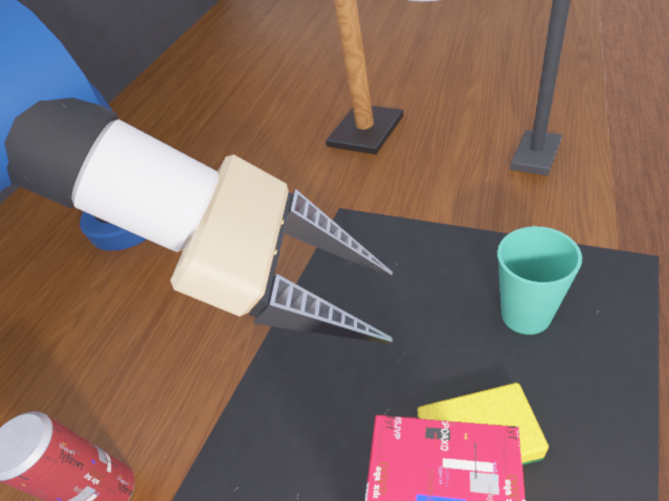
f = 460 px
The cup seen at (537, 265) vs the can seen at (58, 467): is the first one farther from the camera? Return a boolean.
true
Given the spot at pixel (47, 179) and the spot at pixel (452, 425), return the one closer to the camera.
the spot at pixel (452, 425)
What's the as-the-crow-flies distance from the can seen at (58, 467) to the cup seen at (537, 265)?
approximately 472 mm
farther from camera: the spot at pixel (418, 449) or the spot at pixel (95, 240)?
the spot at pixel (95, 240)
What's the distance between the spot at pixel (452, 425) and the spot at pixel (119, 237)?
approximately 603 mm
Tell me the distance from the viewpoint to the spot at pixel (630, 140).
approximately 1994 mm
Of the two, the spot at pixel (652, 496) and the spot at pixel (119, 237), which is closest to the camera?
the spot at pixel (652, 496)
